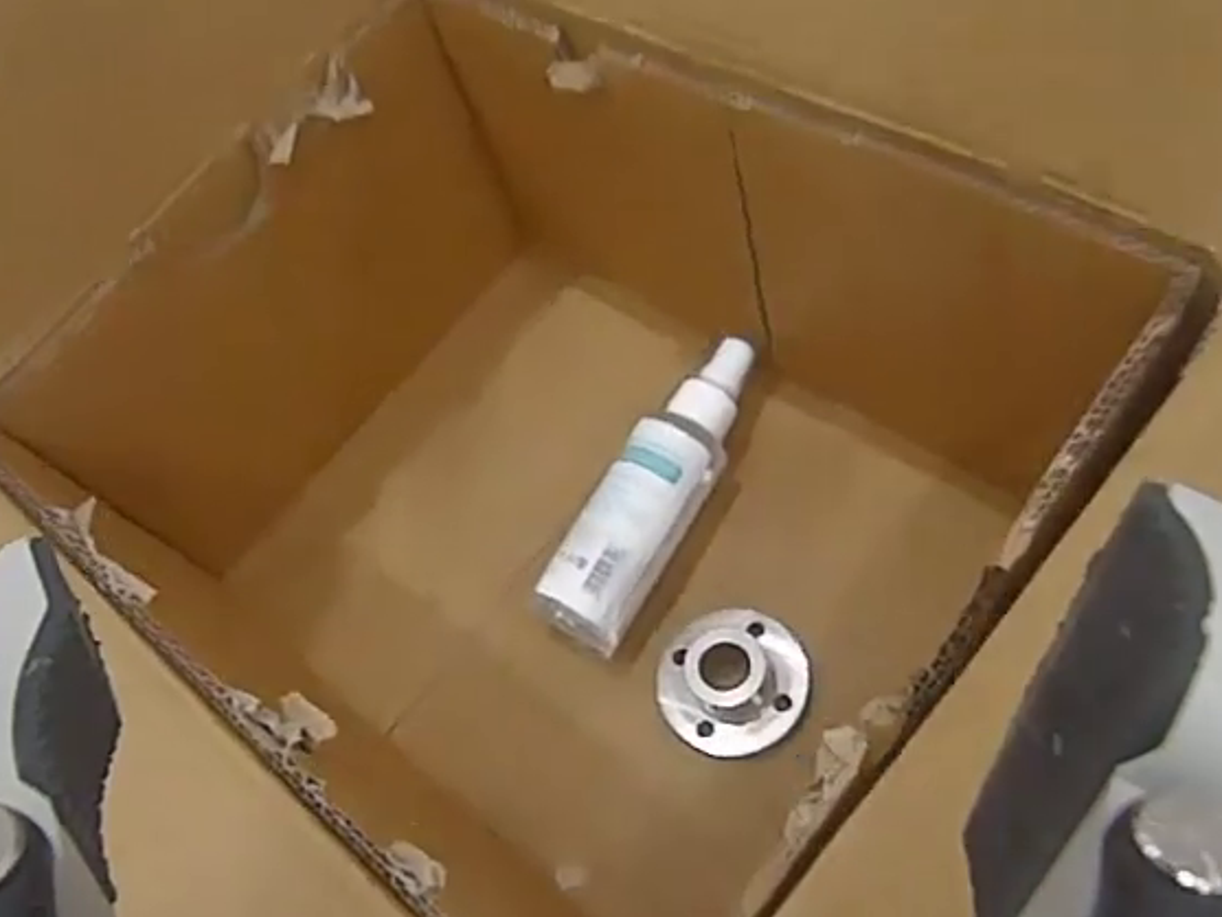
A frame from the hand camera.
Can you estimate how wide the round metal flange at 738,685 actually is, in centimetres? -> 5.8 centimetres
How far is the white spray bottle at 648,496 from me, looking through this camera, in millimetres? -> 399 millimetres
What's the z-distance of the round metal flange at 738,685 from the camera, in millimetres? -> 387 millimetres
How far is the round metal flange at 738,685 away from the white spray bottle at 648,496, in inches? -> 3.0 inches
